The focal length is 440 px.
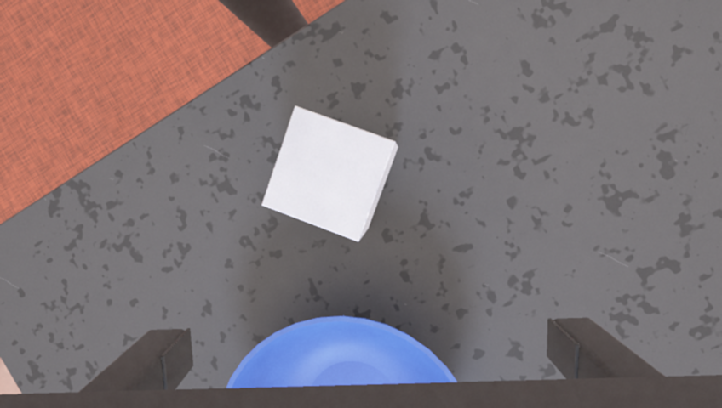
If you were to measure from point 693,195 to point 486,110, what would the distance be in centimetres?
13.8

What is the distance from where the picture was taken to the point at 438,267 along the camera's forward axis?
29.4 cm

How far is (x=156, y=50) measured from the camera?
3.573 feet

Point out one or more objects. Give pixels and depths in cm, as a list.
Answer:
- cube (329, 173): 23.8 cm

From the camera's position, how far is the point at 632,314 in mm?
283

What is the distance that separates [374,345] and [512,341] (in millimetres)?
93

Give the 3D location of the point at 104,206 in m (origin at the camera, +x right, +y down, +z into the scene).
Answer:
(-0.186, 0.002, 0.317)

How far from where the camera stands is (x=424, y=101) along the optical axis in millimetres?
287

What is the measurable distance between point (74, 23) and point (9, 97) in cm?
26.5

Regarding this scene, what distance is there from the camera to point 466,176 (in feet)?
0.943

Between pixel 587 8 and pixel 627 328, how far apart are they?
0.673 ft

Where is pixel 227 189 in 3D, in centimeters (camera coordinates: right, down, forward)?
(-9.3, -1.0, 30.6)

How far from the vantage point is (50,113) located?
113.3 centimetres

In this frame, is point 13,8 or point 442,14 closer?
point 442,14

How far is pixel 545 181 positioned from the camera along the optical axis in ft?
0.926

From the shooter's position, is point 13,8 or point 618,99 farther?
point 13,8

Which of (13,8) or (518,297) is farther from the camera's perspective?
(13,8)

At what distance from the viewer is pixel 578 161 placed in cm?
27.9
